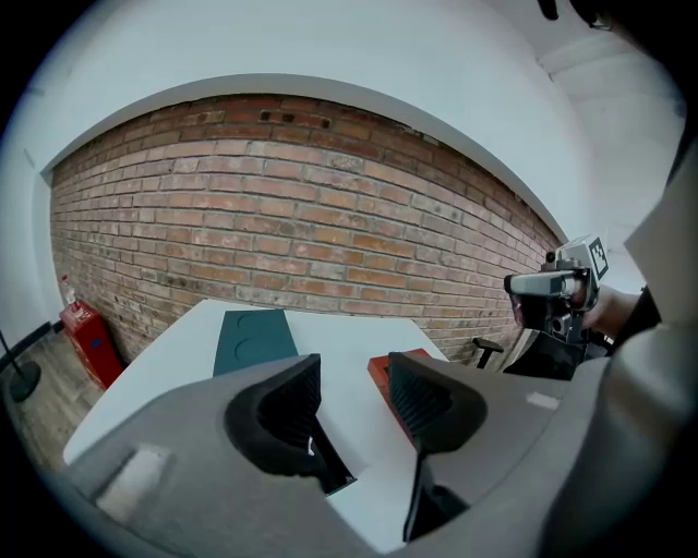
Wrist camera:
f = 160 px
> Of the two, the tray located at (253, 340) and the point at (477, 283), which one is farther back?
point at (477, 283)
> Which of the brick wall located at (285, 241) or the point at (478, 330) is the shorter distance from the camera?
brick wall located at (285, 241)
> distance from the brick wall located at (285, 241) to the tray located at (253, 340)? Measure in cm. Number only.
30.9
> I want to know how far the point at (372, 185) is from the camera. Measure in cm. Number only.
48.2
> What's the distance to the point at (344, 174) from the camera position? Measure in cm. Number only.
45.7
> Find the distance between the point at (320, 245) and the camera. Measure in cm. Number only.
50.9
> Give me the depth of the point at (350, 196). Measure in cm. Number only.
48.1
